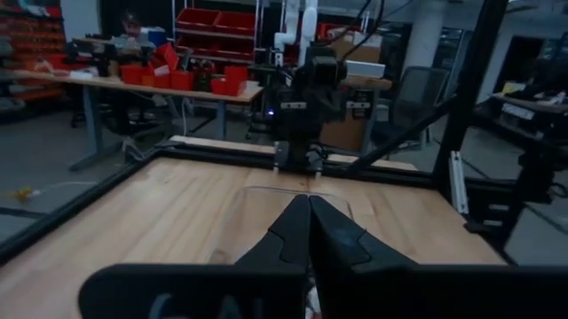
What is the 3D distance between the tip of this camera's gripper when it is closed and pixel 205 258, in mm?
354

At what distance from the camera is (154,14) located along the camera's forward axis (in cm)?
399.0

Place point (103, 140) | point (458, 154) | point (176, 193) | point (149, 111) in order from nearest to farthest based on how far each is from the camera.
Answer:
point (176, 193) → point (458, 154) → point (103, 140) → point (149, 111)

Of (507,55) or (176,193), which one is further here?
(507,55)

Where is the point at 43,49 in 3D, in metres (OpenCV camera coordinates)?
(-3.164, -1.479, 3.714)

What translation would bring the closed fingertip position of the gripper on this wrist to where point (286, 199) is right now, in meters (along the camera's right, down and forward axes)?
(-0.010, 0.060, 0.497)

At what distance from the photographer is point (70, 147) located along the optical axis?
9.661 feet

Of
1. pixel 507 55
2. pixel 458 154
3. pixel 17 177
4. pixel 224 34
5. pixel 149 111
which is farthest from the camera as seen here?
pixel 507 55

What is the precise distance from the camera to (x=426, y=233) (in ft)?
1.772

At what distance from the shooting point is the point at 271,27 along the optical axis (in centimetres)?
374.5

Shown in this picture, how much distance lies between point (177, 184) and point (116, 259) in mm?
243

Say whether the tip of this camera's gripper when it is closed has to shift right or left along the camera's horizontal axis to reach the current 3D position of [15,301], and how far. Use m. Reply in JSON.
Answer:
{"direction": "left", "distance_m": 0.312}

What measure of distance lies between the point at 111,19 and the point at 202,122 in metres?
2.169

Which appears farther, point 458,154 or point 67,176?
point 67,176

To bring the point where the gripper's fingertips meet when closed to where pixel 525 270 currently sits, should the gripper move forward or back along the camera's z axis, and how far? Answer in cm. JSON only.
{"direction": "back", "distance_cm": 7.4}

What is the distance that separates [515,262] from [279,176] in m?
0.487

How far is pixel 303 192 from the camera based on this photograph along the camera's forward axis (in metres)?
0.646

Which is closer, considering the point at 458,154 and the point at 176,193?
the point at 176,193

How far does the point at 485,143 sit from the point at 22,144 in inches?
215.19

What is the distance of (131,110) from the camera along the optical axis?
3.281m

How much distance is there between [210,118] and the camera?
3752 millimetres

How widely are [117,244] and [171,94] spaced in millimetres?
1884

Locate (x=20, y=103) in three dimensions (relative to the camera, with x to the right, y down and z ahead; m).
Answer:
(-3.281, -0.730, 3.518)

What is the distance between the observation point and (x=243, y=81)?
2279 millimetres

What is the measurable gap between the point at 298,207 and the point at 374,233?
47.1 centimetres

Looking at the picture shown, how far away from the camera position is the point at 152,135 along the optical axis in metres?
3.223

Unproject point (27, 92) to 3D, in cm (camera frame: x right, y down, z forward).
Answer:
(-325.1, -87.4, 356.7)
